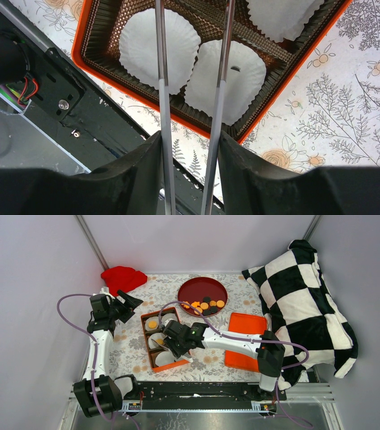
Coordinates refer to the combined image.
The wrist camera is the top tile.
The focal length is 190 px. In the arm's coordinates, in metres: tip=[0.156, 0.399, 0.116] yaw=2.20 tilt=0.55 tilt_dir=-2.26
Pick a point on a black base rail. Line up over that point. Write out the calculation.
Black base rail: at (96, 123)
Spot straight below the gripper: (203, 97)
Offset right in the picture ~ -0.161 m
Offset up in the picture ~ -0.048 m
Picture right, in the arm's axes = (cos(yaw), sin(yaw)) = (cos(2.20), sin(2.20)) = (-0.589, 0.808)
Picture up, in the arm's axes = (-sin(yaw), cos(yaw)) = (-0.808, -0.589)
Move = offset right * picture right + offset up * picture up = -0.161 * (-0.589, 0.808) + (-0.048) * (-0.808, -0.589) = (0.134, -0.102) m
New position = tip + move = (0.156, 0.399) + (0.134, -0.102) = (0.290, 0.297) m
Length of the move = sqrt(0.134**2 + (-0.102)**2) = 0.168 m
Lined up before the move (within 0.02 m)? 0.168 >= 0.02, so no
